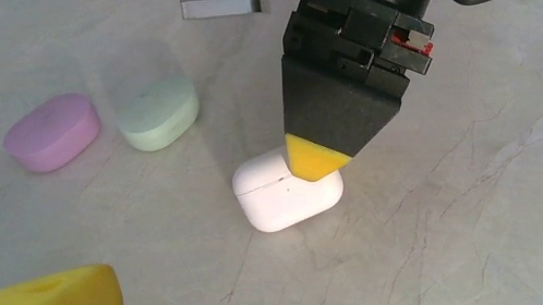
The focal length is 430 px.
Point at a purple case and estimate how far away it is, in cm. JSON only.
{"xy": [53, 131], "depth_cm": 28.2}
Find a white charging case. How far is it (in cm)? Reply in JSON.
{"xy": [288, 193], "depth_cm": 23.8}
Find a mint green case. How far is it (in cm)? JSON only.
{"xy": [156, 112], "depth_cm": 28.8}
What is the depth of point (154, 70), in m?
0.357
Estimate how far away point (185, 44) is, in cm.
37.8
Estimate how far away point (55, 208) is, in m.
0.271
